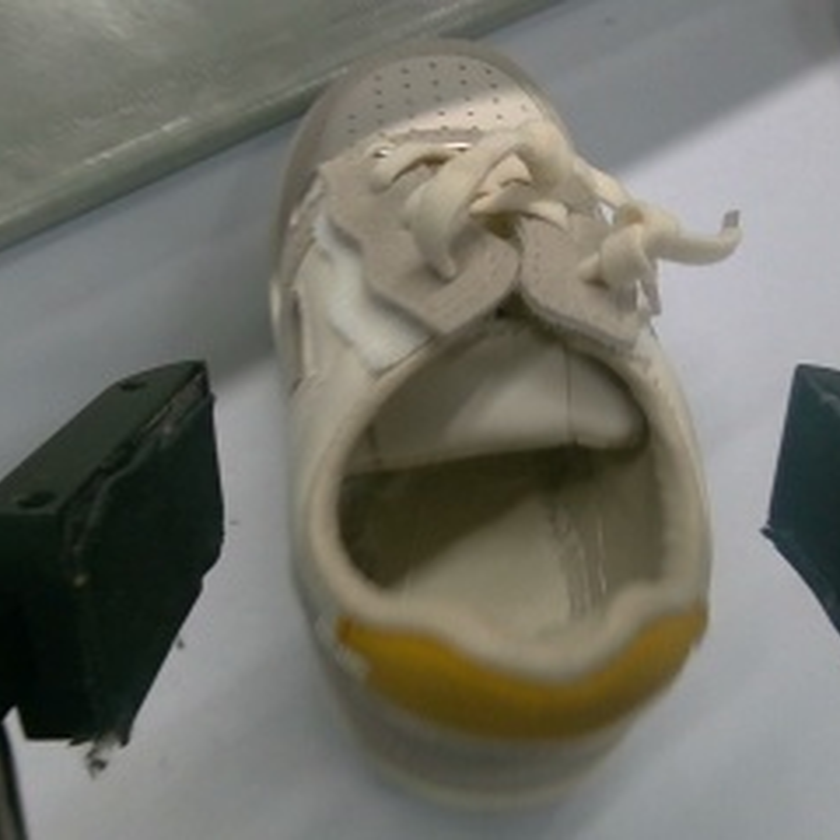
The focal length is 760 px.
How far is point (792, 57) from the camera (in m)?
0.23
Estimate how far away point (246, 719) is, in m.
0.15
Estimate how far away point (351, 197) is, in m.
0.13
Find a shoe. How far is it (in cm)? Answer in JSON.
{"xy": [498, 519], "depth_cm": 16.2}
